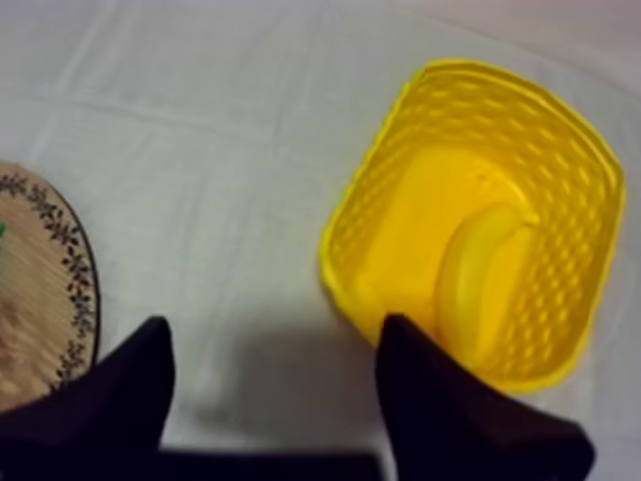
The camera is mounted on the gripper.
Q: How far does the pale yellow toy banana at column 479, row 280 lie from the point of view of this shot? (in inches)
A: about 14 in
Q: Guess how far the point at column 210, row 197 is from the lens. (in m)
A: about 0.39 m
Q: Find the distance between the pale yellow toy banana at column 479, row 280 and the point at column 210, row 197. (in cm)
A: about 22 cm
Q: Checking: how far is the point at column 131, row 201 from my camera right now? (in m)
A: about 0.39 m
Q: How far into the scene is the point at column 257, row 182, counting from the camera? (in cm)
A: about 40 cm
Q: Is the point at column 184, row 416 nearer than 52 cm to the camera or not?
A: yes
